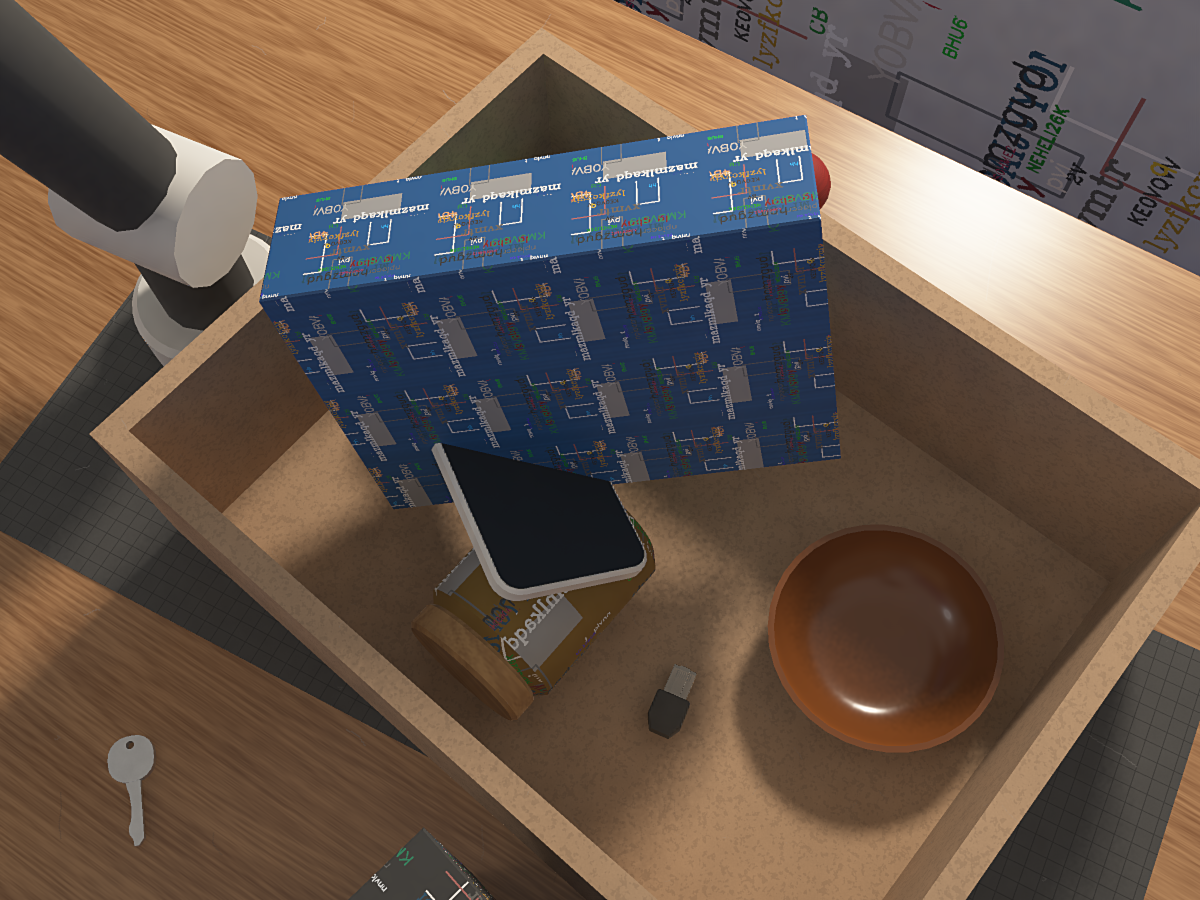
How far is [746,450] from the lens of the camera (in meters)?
0.56

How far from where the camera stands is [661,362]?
505 mm

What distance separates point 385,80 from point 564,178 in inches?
13.86

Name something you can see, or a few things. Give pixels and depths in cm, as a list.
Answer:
- key (133, 775): 60.4 cm
- box (570, 310): 47.9 cm

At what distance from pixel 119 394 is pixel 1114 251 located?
1.870 ft

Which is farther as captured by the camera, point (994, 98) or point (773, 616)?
point (994, 98)

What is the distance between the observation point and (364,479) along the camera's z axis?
66.6 centimetres

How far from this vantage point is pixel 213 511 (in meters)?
0.53

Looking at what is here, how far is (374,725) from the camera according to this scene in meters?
0.61

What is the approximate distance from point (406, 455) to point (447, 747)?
136 millimetres

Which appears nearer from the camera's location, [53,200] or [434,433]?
[434,433]

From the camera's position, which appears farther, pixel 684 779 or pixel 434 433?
pixel 684 779

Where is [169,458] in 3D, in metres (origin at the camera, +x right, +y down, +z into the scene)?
(-0.203, 0.004, 0.589)

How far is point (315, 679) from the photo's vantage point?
0.62m

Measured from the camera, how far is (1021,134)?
0.99 meters

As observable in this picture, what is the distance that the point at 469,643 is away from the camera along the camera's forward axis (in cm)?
55.6

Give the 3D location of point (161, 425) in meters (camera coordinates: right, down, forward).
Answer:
(-0.199, -0.011, 0.567)

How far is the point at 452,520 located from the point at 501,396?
14.9 cm
